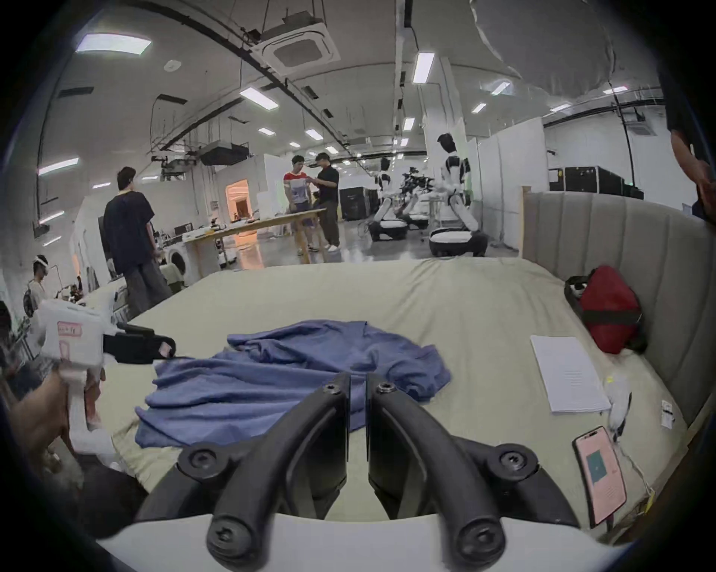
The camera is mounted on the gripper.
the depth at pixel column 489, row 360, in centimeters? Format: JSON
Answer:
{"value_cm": 34.9}
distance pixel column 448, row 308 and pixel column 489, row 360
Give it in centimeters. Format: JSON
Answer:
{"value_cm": 22.1}
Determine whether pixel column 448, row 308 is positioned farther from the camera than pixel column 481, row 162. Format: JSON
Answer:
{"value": false}
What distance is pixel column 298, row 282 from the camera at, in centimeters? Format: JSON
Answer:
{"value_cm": 91.8}
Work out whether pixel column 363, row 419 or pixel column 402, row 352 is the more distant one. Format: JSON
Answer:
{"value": "pixel column 402, row 352"}
